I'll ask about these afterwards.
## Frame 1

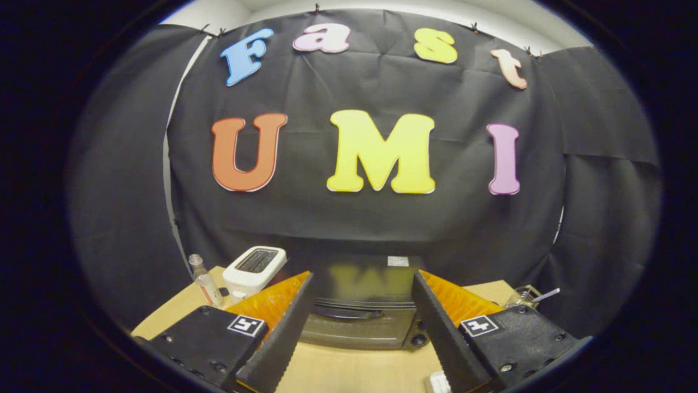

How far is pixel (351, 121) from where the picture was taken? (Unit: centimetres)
63.8 centimetres
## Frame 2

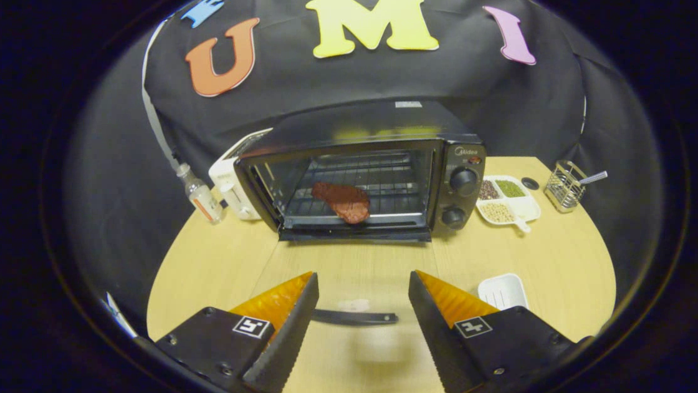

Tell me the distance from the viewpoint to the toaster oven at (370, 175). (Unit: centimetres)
42.9 centimetres
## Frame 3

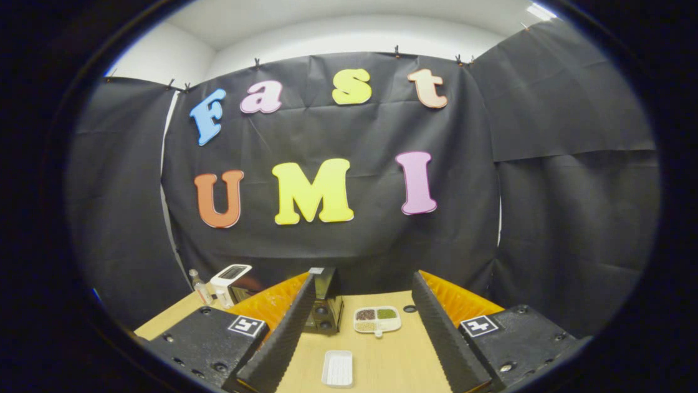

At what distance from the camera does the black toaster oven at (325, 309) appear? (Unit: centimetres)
47.0 centimetres
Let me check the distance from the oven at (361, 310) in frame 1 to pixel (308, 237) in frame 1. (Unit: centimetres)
41.4 centimetres
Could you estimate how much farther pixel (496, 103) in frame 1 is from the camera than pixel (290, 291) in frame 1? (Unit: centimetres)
43.8 centimetres
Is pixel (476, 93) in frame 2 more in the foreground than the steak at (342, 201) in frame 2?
No
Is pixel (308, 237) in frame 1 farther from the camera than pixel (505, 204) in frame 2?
Yes
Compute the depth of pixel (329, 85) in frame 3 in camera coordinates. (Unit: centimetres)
86.3 centimetres
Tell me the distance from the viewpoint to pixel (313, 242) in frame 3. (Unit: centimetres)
85.9 centimetres
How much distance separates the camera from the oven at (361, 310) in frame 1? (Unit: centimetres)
27.5 centimetres
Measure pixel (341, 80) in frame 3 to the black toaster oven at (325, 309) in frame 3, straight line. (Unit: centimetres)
110.4 centimetres
